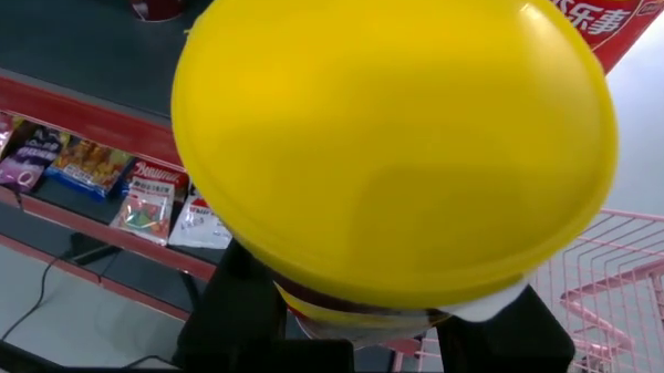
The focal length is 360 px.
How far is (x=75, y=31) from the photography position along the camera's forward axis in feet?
1.30

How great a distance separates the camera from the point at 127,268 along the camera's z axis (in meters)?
1.06

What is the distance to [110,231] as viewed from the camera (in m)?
0.71

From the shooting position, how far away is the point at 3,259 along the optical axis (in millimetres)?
1176

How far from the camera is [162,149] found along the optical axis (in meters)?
0.33

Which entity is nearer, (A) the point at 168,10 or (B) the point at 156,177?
(A) the point at 168,10

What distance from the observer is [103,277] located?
105.5cm

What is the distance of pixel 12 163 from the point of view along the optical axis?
769 millimetres

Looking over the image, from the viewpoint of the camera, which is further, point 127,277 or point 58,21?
point 127,277

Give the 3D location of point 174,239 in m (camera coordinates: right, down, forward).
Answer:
(-0.304, 0.103, 0.691)

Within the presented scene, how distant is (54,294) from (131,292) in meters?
0.31

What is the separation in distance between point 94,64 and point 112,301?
3.300ft

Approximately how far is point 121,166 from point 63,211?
0.14 meters

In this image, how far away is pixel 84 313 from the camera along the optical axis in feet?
3.64

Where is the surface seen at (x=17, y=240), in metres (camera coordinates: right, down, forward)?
(-0.972, 0.167, 1.096)

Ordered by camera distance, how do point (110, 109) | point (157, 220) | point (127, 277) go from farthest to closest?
point (127, 277)
point (157, 220)
point (110, 109)

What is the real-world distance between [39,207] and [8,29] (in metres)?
0.48

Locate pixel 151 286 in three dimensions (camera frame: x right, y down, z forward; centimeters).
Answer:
(-52.5, 28.9, 104.0)

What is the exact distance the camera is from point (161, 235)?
0.69 meters

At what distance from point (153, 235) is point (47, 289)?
0.76m

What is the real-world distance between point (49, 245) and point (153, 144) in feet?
3.44

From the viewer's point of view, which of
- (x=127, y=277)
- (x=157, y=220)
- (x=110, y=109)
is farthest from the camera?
(x=127, y=277)

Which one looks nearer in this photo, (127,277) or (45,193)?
(45,193)
